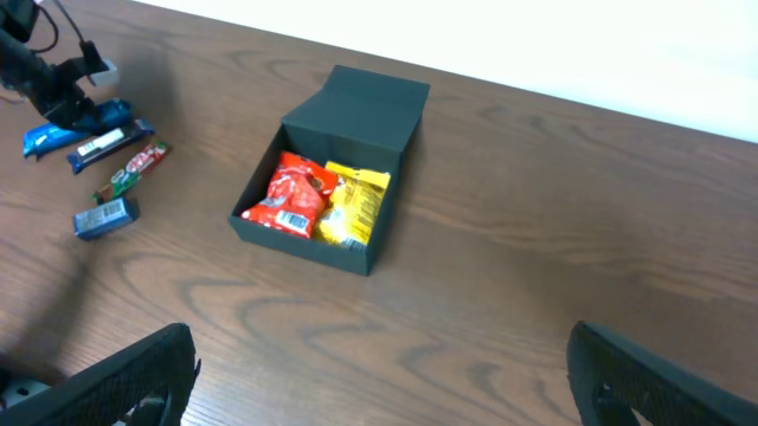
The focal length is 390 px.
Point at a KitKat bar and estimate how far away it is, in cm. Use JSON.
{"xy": [146, 160], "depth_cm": 64.4}
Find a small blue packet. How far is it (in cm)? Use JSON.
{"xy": [98, 220], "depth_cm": 57.4}
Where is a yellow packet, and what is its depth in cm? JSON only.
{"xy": [346, 223], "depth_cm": 55.3}
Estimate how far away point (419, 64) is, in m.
0.800
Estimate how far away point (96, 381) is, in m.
0.069
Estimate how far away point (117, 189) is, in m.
0.616
